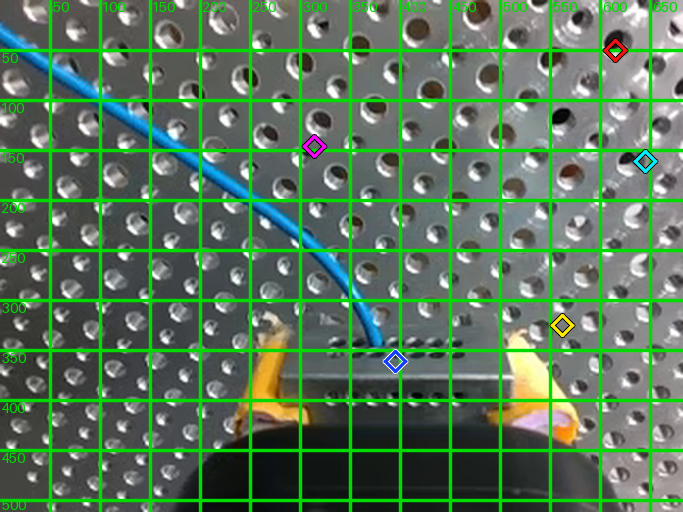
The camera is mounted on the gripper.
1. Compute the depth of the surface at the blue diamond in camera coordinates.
0.107 metres.
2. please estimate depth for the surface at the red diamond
0.205 metres.
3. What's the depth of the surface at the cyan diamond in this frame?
0.216 metres.
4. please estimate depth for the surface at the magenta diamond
0.231 metres.
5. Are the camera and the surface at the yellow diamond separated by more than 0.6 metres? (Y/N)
N.
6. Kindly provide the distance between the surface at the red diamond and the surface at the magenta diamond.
0.105 metres.
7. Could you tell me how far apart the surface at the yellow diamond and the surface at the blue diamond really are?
0.159 metres.
